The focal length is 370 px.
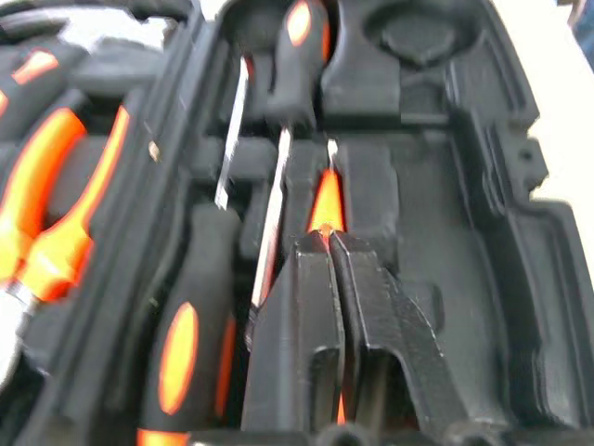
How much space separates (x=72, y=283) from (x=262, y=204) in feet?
0.231

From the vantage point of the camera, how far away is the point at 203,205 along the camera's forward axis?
5.38 inches

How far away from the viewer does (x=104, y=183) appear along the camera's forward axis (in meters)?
0.140

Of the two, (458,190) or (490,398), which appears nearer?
(490,398)

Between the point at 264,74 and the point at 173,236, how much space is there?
9.6cm

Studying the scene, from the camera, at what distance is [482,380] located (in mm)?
116

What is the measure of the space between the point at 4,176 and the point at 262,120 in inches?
4.29

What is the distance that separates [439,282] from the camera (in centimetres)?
13.2

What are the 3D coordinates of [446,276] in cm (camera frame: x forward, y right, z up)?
(13.3, 5.5, -1.9)

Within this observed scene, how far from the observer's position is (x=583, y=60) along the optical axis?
194 millimetres

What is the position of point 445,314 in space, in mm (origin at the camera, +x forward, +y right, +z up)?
(127, 52, -31)

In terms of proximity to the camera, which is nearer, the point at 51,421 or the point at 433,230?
the point at 51,421

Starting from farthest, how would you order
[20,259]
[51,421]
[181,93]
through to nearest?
[181,93] → [20,259] → [51,421]

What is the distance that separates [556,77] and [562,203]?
114mm

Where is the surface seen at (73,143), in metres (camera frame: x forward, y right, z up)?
(0.163, -0.100, 0.037)

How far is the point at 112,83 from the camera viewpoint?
175 millimetres

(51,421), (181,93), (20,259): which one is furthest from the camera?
(181,93)

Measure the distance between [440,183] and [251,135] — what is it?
86 mm

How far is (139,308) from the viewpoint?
0.386ft

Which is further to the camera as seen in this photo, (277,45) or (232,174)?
(277,45)

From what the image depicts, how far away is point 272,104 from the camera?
155mm

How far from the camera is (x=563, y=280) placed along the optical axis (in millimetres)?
109

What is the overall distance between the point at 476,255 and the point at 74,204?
0.156 meters
